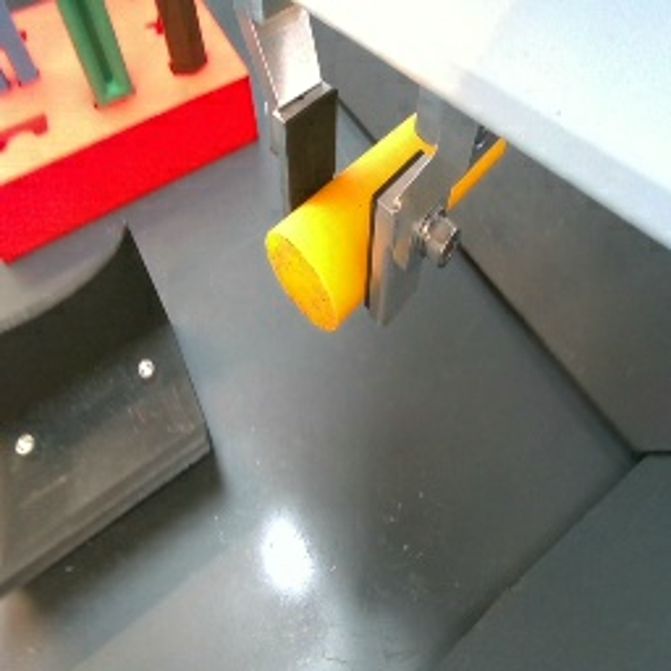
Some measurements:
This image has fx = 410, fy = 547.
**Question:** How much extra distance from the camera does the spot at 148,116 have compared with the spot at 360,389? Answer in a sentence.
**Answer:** That's about 6.3 centimeters.

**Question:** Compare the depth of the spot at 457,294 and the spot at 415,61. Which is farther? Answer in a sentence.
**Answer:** The spot at 457,294 is deeper.

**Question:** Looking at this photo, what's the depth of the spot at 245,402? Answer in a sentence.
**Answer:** The camera is 26.2 centimeters from the spot at 245,402.

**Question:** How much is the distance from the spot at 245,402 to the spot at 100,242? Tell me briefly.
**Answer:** Looks like 17.7 centimeters.

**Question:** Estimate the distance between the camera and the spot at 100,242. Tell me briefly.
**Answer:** 33.5 centimeters from the camera.

